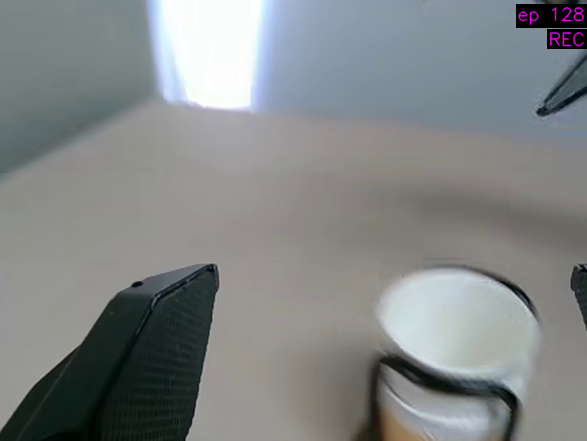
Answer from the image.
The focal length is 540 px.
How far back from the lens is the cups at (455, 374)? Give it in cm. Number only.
20.4
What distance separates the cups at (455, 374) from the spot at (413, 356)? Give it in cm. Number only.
3.1
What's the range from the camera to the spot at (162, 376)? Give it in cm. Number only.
7.6
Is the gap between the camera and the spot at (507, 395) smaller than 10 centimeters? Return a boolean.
False
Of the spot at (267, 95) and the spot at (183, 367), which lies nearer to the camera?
spot at (183, 367)
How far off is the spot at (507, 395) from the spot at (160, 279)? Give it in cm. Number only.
16.9
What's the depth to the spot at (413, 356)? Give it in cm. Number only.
23.3
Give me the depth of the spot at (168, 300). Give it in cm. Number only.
8.0
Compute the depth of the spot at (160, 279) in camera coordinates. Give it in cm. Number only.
9.1
